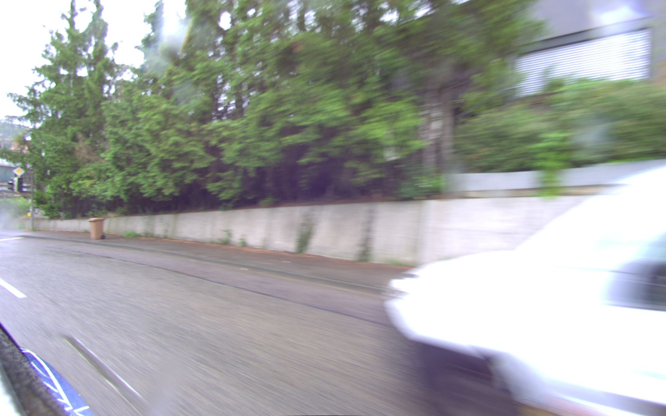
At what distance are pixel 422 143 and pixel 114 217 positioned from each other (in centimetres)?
1709

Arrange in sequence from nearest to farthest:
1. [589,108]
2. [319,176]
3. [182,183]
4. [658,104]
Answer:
[658,104]
[589,108]
[319,176]
[182,183]

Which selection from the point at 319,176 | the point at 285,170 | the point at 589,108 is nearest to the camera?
the point at 589,108

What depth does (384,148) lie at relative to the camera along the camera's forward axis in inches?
265

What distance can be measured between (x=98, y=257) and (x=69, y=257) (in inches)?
37.2

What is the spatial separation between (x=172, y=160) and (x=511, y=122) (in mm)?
9446

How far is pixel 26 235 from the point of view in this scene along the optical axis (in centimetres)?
1848

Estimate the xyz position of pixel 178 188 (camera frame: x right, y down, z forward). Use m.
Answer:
(-5.30, -0.63, 12.26)

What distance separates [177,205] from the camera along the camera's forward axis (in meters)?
15.0

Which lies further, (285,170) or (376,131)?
(285,170)

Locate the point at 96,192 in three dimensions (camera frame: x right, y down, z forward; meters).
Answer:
(-10.48, -0.61, 15.65)

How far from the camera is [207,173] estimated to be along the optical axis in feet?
41.9

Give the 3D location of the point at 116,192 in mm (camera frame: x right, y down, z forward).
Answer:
(-8821, -588, 14444)

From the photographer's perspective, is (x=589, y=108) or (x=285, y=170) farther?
(x=285, y=170)

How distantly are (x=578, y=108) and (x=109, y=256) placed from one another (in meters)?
13.5

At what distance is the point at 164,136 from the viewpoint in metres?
10.5

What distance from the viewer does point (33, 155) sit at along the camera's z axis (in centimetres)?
2071

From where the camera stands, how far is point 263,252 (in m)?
10.6

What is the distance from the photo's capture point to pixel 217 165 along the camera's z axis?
11862 mm

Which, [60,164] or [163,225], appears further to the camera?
[60,164]

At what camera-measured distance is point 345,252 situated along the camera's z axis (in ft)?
28.8

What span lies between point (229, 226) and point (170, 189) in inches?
104

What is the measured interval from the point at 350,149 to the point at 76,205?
19877mm
